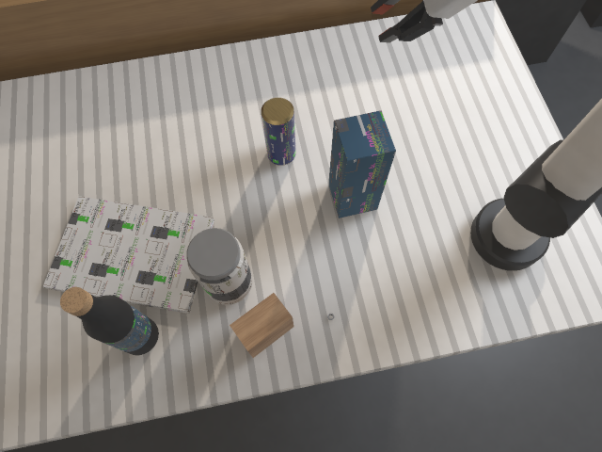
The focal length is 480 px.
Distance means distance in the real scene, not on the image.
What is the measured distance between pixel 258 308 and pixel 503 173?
0.504 m

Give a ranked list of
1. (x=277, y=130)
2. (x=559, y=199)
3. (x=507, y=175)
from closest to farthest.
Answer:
(x=559, y=199)
(x=277, y=130)
(x=507, y=175)

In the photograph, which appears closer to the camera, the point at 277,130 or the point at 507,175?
the point at 277,130

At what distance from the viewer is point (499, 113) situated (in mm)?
907

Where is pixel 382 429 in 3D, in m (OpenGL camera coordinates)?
(0.249, -0.624, -1.459)

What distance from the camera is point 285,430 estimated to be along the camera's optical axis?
1462 millimetres

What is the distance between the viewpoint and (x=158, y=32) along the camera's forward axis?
37.71 inches

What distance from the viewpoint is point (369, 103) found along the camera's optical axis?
0.921m

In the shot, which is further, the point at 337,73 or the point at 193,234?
the point at 337,73

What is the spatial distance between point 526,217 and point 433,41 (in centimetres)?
49.2

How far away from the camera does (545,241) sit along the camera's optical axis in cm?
76.8

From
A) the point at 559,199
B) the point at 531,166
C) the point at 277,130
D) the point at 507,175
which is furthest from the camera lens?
the point at 507,175

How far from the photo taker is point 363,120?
26.54 inches

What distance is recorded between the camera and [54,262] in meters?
0.790

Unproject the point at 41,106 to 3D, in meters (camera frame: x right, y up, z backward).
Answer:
(-0.505, 0.232, -0.928)

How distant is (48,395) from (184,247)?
0.299 meters

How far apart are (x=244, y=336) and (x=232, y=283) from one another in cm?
7.7

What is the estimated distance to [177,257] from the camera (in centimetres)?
79.0

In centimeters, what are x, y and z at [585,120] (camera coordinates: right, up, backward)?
(31.2, 11.6, -52.3)

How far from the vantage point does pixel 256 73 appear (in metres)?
0.952

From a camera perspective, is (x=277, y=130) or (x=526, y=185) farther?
(x=277, y=130)

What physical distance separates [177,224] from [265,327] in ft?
0.833

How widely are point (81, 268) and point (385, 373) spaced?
3.449 feet
